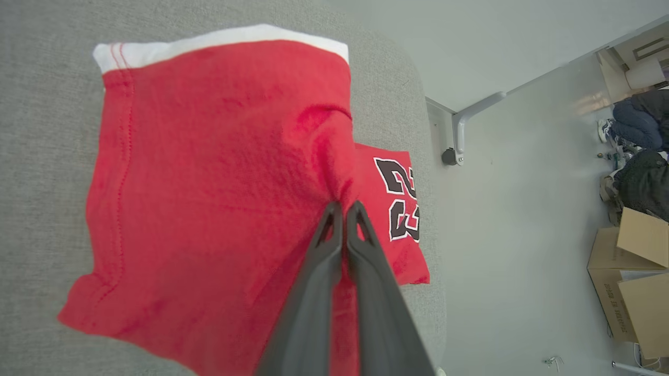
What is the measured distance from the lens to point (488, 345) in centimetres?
95.0

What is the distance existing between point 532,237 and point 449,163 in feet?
2.09

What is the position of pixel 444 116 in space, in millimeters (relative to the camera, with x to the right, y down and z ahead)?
(453, -286, 1053)

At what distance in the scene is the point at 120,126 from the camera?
0.454 feet

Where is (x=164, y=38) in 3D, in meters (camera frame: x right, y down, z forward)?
(-0.136, -0.119, 0.202)

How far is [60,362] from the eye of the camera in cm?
14.2

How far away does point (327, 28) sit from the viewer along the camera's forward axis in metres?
0.31

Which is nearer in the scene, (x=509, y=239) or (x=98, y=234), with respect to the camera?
(x=98, y=234)

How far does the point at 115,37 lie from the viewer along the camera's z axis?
184 millimetres

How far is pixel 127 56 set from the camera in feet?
0.47

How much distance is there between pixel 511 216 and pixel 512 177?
203 millimetres

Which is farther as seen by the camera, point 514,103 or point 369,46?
point 514,103

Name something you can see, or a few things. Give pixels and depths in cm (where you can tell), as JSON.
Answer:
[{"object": "floor", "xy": [523, 208], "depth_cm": 125.6}, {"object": "garment", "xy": [209, 172]}]

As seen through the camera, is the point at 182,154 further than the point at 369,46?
No

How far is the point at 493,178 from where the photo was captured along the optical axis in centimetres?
118.7

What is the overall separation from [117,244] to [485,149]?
1361mm

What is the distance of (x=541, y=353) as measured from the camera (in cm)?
111.0

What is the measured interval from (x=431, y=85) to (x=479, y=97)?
25.3cm
